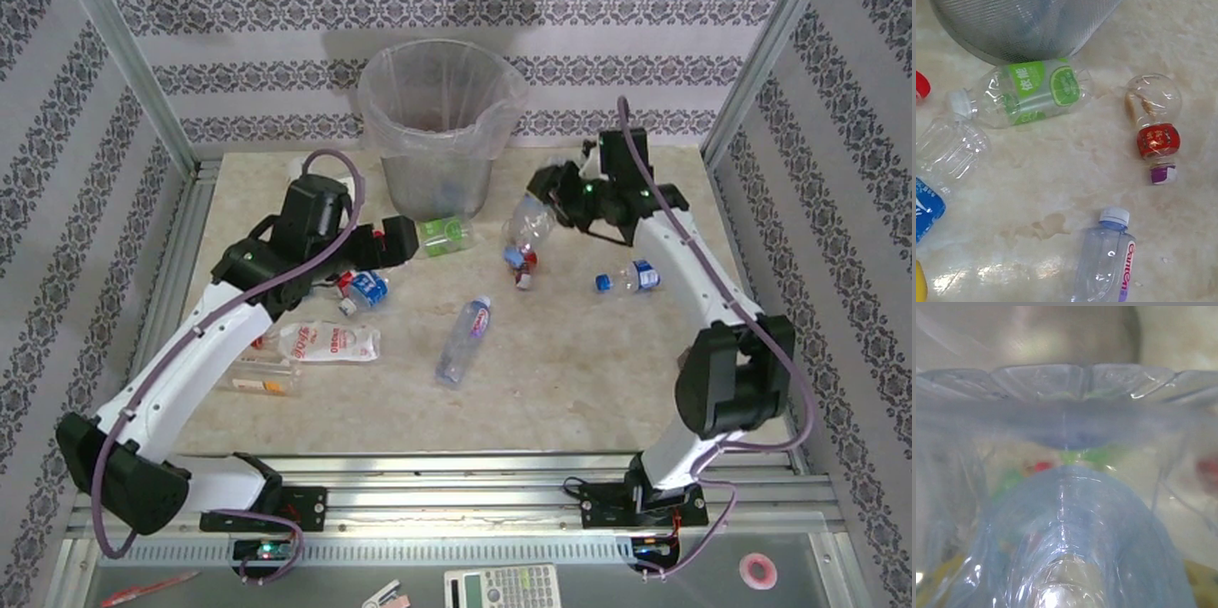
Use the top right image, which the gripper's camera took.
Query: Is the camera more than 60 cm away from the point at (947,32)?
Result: no
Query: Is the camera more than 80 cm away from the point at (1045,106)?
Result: no
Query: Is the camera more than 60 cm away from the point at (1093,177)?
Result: no
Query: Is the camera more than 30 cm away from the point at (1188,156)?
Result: yes
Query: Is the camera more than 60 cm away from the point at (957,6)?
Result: no
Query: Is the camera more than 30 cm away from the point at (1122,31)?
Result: yes
